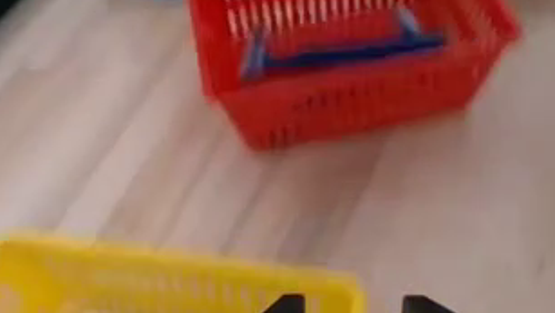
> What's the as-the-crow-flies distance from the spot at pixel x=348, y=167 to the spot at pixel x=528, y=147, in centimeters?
9.6 centimeters.
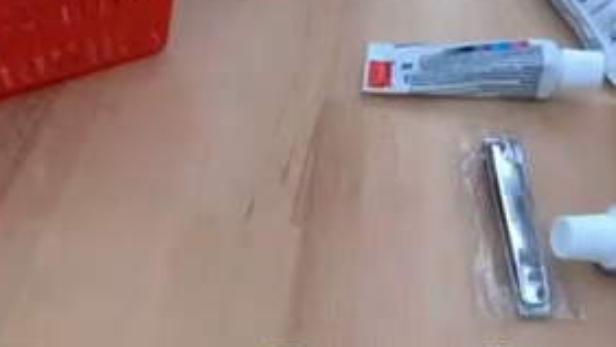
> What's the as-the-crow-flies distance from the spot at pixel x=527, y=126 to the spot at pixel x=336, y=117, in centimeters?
8.2 centimeters.
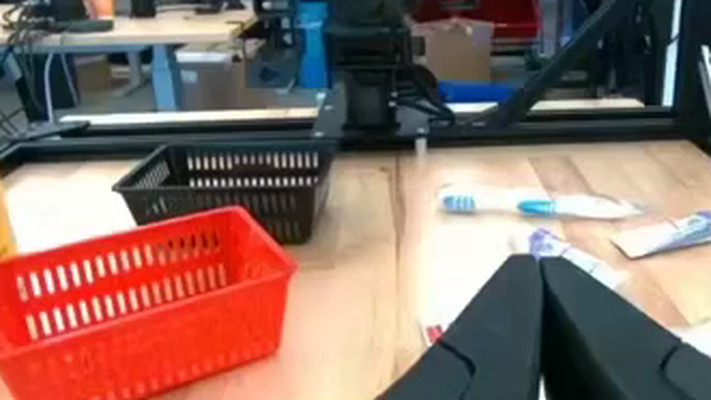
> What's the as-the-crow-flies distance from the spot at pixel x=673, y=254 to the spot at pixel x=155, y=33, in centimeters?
194.5 centimeters.
